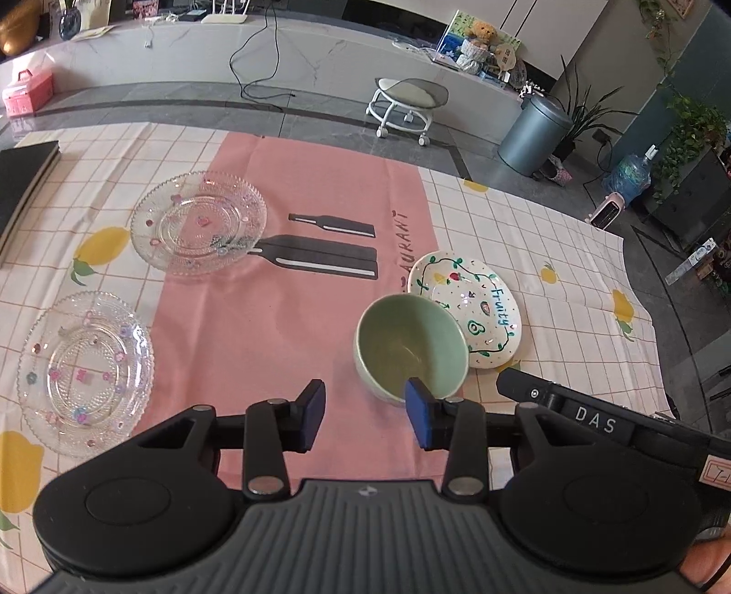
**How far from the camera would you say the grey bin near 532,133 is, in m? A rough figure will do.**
1.37

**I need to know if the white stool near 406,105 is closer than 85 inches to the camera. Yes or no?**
yes

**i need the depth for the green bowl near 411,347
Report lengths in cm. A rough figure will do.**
32

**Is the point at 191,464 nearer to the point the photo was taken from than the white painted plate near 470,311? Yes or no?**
yes

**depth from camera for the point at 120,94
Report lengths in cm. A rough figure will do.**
104

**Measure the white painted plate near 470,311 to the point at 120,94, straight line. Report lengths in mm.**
1740

